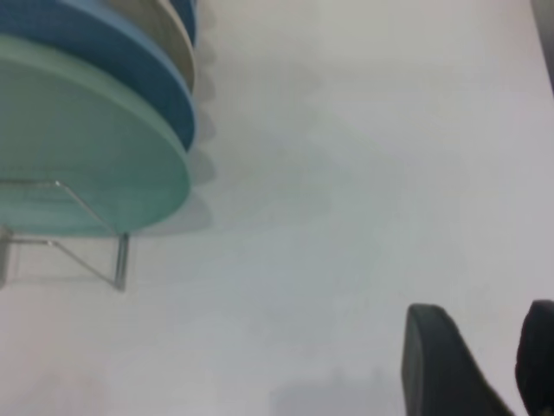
[request] Say the depth of the spot at pixel x=287, y=388. In millimeters, please. A rough figure will do. Digits only.
[reply] 366
[request] Give me the depth of the spot at pixel x=281, y=334. In millimeters, please. A rough figure will do. Digits only.
[reply] 379
[request] Camera distance of the spot at pixel x=161, y=46? In millimeters, please. A rough figure will do. Digits only.
[reply] 292
[request] Give an estimate of the distance between the spot at pixel x=482, y=250 and the spot at pixel x=73, y=238. In millimeters, please. A rough figure will do. Digits only.
[reply] 314
[request] What's the distance to the spot at pixel x=512, y=380 from the camera position? In millimeters, please. A rough figure will do. Digits only.
[reply] 379
